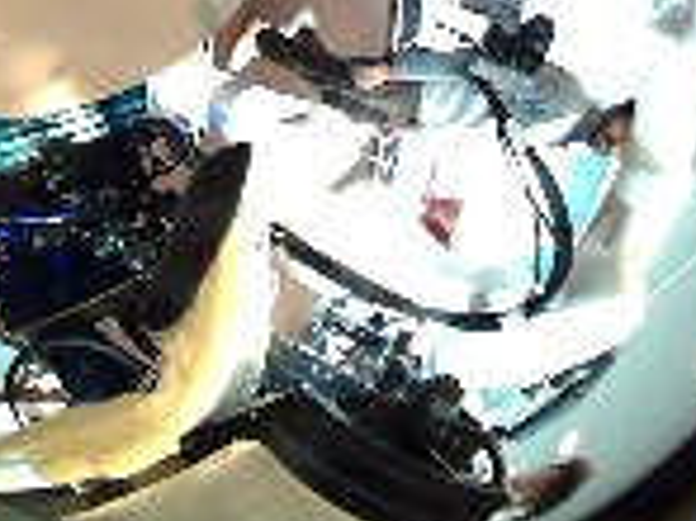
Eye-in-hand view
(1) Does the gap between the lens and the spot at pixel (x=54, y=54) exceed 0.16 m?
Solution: yes
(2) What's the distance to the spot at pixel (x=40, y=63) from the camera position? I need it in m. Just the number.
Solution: 0.261
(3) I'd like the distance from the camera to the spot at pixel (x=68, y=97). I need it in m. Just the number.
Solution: 0.316
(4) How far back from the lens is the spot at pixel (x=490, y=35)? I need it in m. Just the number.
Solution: 0.283
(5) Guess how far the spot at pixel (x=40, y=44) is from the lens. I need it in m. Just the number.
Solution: 0.246
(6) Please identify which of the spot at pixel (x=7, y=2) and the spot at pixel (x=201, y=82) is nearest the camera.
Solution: spot at pixel (x=7, y=2)
